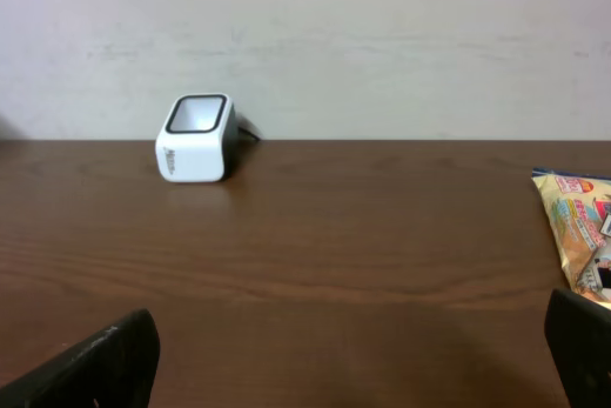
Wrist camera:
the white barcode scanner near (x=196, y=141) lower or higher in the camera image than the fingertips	higher
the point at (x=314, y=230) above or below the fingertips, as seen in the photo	above
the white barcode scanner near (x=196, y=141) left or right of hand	left
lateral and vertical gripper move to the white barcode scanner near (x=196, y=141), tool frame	left by 18.6cm, down by 6.8cm
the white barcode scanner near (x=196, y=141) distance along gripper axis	39.6cm
